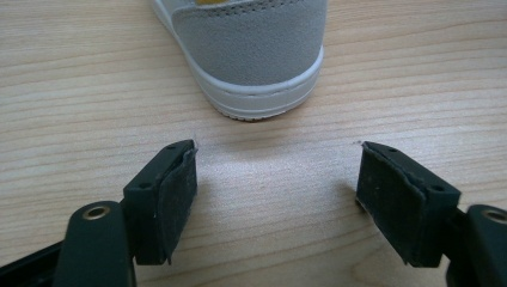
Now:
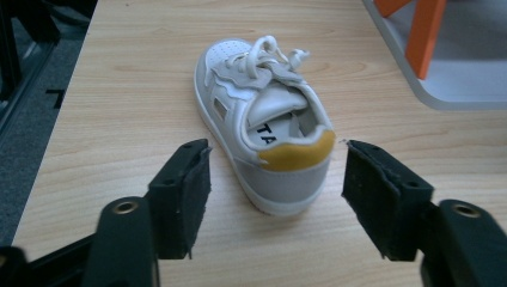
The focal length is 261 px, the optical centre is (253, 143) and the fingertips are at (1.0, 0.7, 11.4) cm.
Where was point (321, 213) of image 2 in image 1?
[321, 116]
